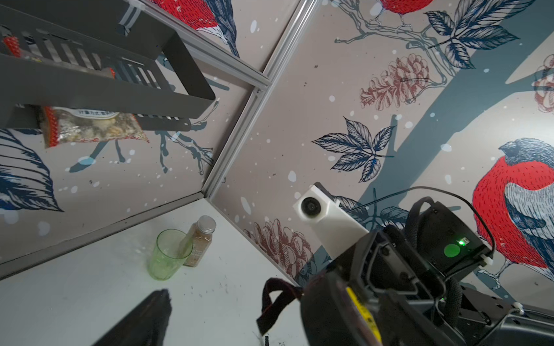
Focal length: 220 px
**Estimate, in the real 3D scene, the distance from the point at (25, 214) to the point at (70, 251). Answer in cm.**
10.0 centimeters

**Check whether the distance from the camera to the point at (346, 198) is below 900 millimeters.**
Yes

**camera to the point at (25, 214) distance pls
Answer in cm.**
36.3 centimeters

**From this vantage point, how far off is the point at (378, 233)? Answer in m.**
0.190 meters

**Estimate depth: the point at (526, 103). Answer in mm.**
503 millimeters

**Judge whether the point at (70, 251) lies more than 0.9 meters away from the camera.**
No

